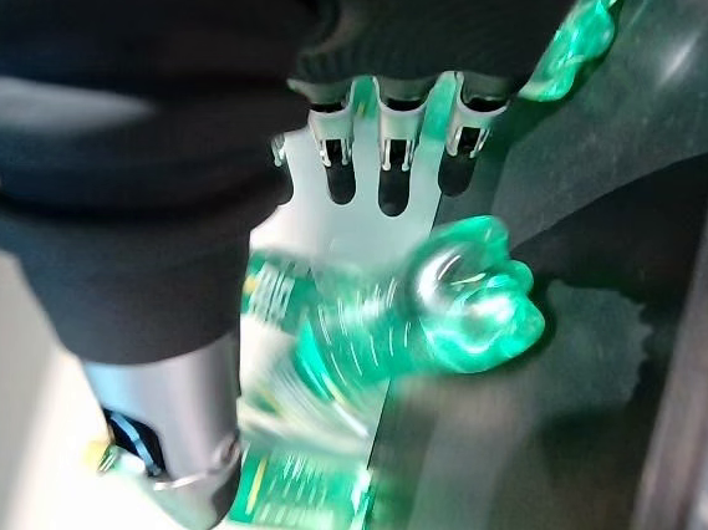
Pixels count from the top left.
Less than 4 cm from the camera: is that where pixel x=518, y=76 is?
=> no
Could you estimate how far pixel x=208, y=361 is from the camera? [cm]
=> 8.3
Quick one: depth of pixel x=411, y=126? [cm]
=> 14.5
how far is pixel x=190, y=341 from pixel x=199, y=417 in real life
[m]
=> 0.024
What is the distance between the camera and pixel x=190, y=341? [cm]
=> 7.7
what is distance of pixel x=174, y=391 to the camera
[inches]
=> 3.3
